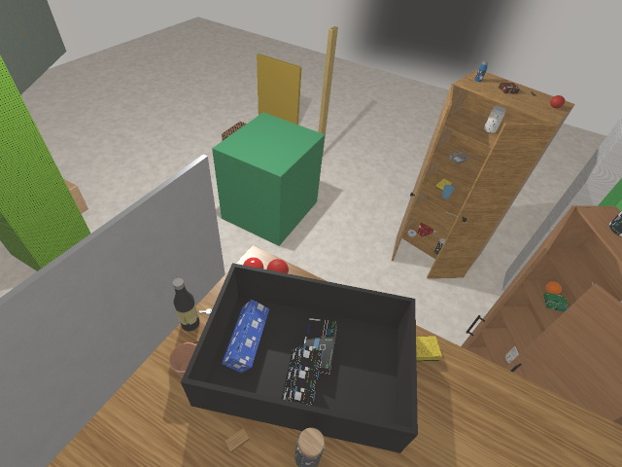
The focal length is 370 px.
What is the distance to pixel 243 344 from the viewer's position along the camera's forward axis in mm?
1107

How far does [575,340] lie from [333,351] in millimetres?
855

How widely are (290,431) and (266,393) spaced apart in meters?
0.12

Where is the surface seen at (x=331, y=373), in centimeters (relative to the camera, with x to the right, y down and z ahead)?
(6.5, 43.5, 115.1)

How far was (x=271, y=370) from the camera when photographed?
1.14 m

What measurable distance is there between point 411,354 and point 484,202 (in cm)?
141.6

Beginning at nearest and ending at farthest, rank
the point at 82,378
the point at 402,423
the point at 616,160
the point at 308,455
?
the point at 308,455
the point at 402,423
the point at 82,378
the point at 616,160

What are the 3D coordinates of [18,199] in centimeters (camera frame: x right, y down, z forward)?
(-160.5, -18.4, 202.6)

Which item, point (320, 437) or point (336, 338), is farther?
point (336, 338)

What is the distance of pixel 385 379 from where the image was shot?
45.25 inches

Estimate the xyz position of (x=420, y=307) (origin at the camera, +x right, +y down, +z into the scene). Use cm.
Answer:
(73.4, 49.9, 247.5)

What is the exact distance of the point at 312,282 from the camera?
1184 millimetres

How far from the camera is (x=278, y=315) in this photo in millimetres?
1277

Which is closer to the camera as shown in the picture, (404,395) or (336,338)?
(404,395)

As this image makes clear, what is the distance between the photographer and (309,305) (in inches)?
50.47

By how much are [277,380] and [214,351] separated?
0.705ft

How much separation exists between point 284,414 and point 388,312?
0.47 m

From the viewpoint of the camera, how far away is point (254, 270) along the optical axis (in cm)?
119.6

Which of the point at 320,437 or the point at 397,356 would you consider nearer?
the point at 320,437

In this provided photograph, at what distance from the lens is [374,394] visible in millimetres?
1116

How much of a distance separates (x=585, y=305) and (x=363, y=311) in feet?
2.39

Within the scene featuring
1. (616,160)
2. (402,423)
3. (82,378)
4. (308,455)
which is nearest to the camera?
(308,455)

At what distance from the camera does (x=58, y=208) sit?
2257mm
